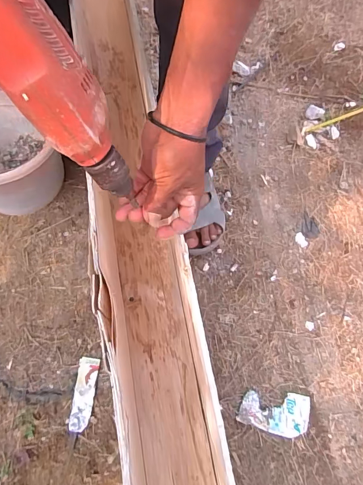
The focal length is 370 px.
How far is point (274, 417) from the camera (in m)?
0.644
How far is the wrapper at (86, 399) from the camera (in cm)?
65.9
